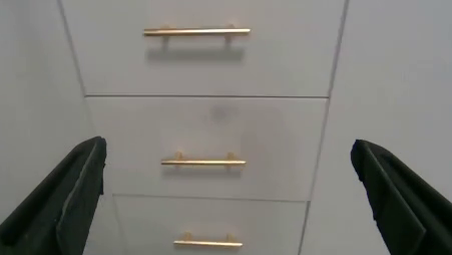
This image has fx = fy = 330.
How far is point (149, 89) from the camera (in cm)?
55.3
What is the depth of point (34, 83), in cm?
55.4
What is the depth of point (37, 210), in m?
0.09
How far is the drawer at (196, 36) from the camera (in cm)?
50.0
